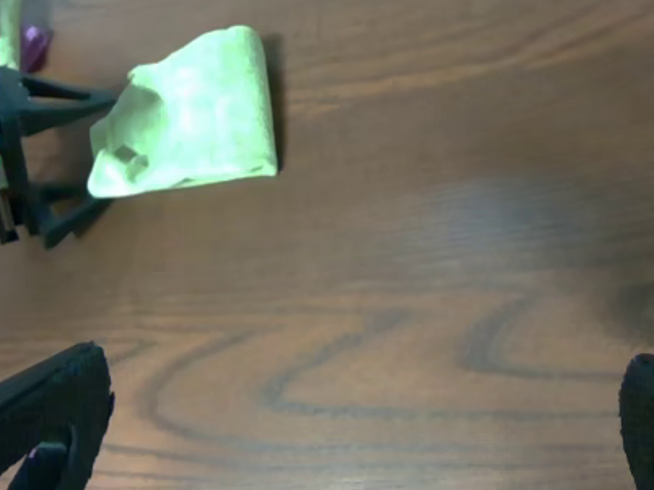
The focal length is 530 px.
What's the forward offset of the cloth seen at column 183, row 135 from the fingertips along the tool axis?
34.4cm.
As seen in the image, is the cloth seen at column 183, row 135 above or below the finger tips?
Above.
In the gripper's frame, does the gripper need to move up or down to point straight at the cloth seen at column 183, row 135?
Down.
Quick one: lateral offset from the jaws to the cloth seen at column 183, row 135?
14.9cm left.
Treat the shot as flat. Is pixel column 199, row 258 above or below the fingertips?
Above.
